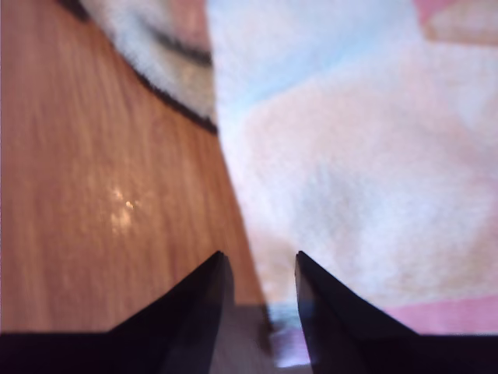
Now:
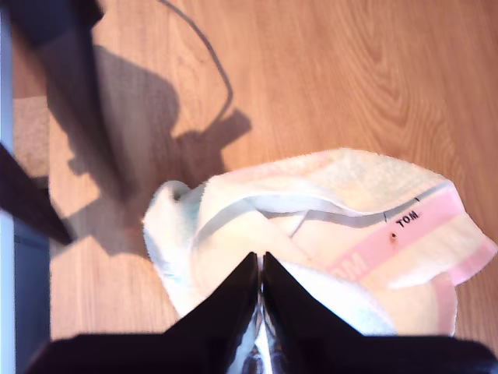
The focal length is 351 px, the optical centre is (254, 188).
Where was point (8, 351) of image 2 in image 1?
out of view
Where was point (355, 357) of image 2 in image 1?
on the gripper
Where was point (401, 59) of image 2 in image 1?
out of view
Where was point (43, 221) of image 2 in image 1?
moved
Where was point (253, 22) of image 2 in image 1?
out of view
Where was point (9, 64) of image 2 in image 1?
out of view
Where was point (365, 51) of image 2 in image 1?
out of view
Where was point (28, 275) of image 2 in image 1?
out of view
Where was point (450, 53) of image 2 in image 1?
out of view
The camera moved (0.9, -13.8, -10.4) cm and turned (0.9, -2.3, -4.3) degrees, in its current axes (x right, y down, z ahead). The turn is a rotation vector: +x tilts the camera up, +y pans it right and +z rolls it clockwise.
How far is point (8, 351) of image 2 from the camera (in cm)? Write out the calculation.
In image 1: out of view, so can't triangulate
Estimated depth ≈ 24.3 cm
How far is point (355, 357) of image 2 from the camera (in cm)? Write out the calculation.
In image 1: it moves with the camera, so can't triangulate
Estimated depth ≈ 5.3 cm
